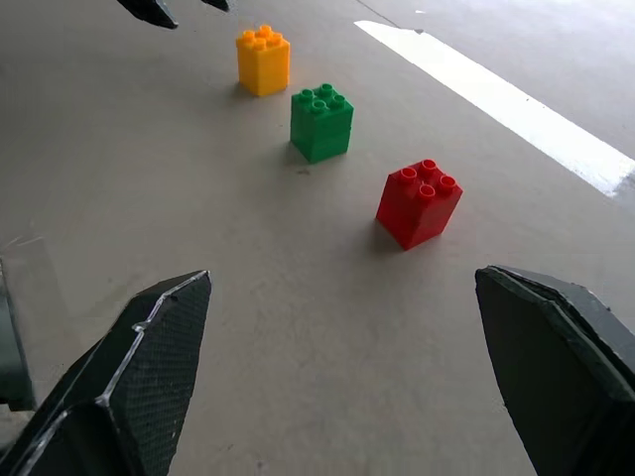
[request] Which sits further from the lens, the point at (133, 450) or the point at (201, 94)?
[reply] The point at (201, 94)
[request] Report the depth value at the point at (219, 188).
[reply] 24.8 cm
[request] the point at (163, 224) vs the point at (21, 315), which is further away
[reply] The point at (163, 224)
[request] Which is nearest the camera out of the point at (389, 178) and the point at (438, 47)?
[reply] The point at (389, 178)
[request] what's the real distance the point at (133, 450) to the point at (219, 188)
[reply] 20.0 cm
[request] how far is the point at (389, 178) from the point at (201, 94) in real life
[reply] 18.1 cm
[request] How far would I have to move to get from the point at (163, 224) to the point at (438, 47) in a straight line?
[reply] 32.1 cm
